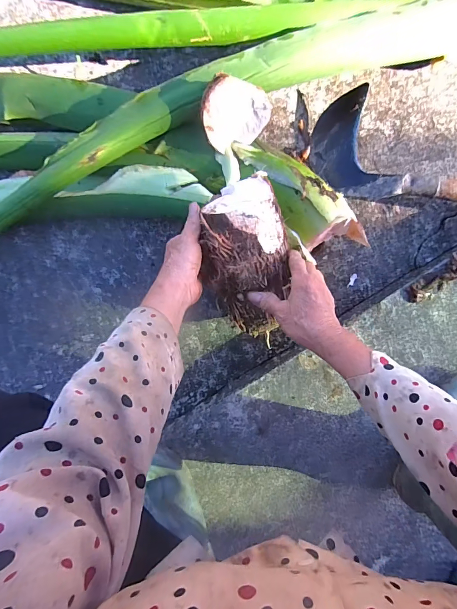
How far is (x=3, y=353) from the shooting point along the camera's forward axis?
1.920 feet

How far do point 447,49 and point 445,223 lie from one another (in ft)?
0.773

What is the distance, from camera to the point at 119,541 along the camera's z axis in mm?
188

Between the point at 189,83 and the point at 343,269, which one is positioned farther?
the point at 343,269

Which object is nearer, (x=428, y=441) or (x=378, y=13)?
(x=428, y=441)

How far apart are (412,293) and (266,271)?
24.5 cm

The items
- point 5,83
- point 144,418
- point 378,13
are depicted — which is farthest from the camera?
point 5,83

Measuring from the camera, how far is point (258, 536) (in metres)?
0.540

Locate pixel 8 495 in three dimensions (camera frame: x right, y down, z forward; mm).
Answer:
(-110, 97, 172)

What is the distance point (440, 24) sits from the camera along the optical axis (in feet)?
1.485

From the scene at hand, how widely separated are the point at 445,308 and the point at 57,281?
61.9 centimetres

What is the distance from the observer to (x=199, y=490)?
536 millimetres

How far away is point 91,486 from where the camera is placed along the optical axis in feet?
0.678

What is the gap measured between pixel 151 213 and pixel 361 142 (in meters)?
0.350

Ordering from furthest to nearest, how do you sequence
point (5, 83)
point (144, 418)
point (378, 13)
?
point (5, 83)
point (378, 13)
point (144, 418)

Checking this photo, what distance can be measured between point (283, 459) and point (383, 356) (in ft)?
0.973

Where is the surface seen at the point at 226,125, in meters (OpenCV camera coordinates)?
(-0.001, -0.231, 0.459)

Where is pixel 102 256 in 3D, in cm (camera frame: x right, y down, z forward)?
(-20.2, -7.4, 56.8)

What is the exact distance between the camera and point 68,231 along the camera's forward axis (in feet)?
1.880

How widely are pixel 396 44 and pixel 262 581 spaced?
1.991 feet

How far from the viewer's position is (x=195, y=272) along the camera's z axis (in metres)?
0.395

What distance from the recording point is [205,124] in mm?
450

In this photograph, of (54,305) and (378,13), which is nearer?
(378,13)
